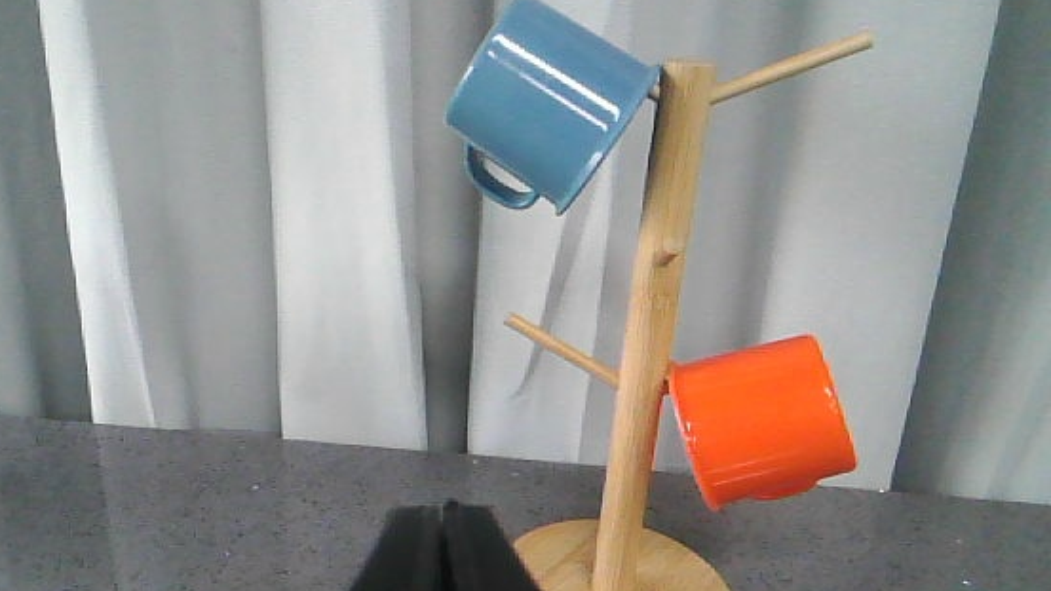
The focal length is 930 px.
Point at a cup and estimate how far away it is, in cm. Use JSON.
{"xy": [546, 99], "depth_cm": 37.4}
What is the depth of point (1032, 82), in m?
0.507
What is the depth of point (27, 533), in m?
0.554
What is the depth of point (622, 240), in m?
0.557
